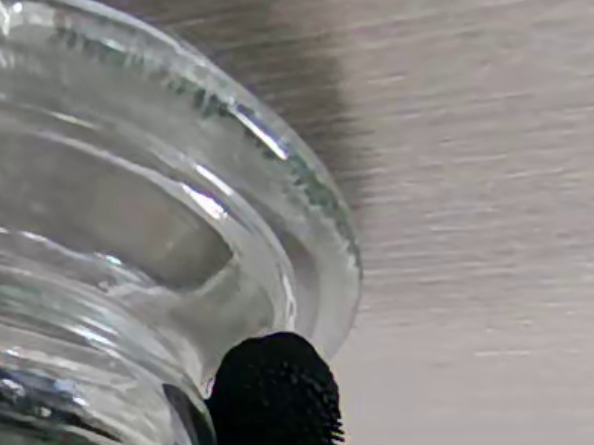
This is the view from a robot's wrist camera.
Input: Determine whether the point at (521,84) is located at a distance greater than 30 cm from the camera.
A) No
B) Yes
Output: A
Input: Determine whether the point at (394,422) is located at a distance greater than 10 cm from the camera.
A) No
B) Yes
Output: B
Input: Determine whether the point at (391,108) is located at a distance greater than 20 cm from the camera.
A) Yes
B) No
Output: B
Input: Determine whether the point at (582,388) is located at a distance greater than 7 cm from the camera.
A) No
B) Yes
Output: B
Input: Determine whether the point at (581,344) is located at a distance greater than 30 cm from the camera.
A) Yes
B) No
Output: B
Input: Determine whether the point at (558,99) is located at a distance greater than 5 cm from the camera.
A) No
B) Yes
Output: B
